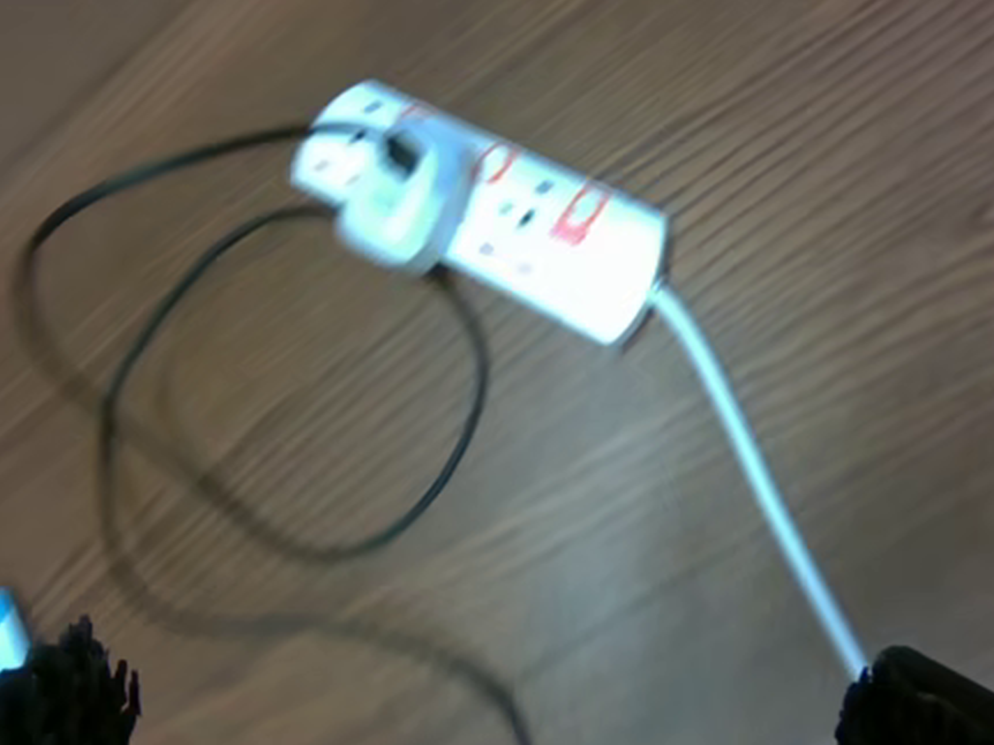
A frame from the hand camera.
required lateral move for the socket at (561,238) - right
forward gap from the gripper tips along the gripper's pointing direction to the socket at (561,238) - 0.292 meters
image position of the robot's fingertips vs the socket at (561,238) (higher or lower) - lower
